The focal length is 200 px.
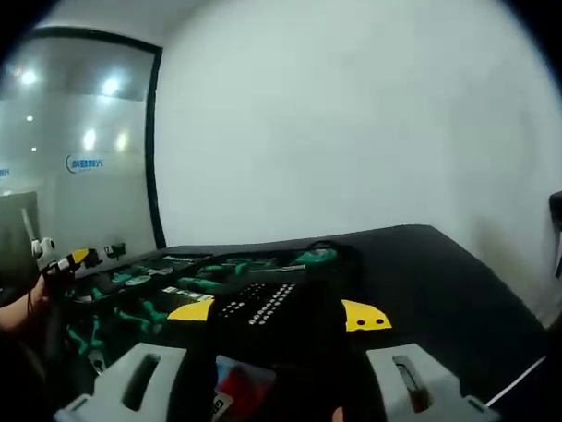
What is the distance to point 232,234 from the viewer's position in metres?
0.756

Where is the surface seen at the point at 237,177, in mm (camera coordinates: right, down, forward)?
(-162, -125, 711)

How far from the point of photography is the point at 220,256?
0.402 metres

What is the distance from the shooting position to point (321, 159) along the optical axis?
56.6 cm

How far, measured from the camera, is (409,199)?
463mm

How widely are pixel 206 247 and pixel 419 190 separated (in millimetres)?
791

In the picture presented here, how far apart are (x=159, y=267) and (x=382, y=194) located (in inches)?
23.56

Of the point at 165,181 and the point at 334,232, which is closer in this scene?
the point at 334,232

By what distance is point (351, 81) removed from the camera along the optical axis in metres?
0.481

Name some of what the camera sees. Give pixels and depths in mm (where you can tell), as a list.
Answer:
- black table [448, 279]
- black bit holder [263, 311]: 126 mm
- toolbox [198, 274]: 291 mm

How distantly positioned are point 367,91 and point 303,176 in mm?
344

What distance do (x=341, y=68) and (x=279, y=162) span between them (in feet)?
1.272

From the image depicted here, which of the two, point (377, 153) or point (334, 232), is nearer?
point (377, 153)

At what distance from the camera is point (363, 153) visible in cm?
50.7

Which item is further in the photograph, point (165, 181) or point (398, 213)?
point (165, 181)

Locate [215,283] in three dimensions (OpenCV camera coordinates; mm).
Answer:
(-90, 99, 246)

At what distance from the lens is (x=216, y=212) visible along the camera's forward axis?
30.81 inches

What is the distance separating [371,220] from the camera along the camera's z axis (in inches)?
20.56
